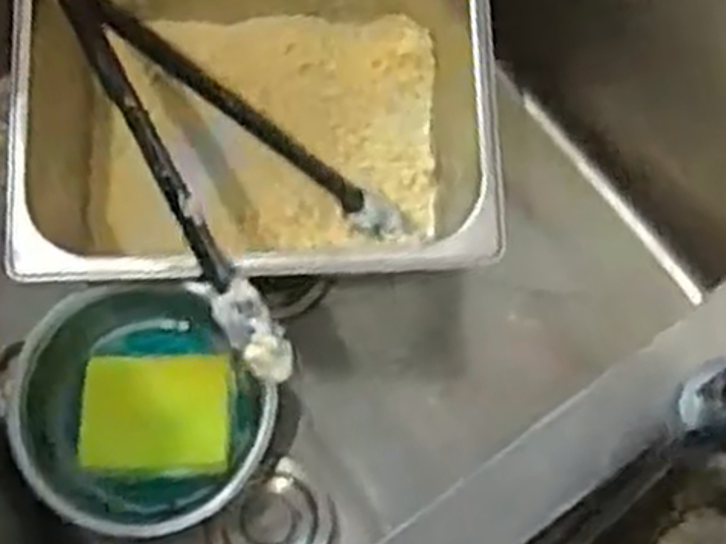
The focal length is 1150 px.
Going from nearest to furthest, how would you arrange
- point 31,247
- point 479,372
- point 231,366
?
point 31,247 < point 231,366 < point 479,372

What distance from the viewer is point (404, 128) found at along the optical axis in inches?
36.60

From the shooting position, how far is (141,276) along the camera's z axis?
759 millimetres

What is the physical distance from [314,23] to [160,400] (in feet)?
1.09

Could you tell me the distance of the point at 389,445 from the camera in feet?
3.09

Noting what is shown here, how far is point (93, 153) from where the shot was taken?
85.0 cm

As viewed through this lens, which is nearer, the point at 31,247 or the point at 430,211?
the point at 31,247

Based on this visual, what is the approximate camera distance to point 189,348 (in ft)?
2.82

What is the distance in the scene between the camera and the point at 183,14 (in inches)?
36.26

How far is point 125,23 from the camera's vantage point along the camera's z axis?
87.4 cm

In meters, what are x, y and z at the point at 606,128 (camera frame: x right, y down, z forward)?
(0.195, -0.115, 0.928)

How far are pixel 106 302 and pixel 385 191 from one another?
0.775 feet

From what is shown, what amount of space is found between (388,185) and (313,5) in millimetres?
157

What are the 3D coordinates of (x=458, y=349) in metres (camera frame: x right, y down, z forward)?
(0.077, 0.063, 0.937)

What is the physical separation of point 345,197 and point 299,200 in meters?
0.04

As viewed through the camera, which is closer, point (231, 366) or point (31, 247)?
point (31, 247)

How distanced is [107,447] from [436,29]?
41.1 cm

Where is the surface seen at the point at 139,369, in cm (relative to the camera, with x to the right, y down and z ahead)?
(-16.4, 7.1, 84.0)

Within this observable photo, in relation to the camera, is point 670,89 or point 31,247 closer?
point 31,247

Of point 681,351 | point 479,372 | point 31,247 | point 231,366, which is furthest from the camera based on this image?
point 479,372

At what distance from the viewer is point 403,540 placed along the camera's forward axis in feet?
1.75

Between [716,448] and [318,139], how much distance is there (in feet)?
1.74

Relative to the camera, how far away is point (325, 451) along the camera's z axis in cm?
93.8
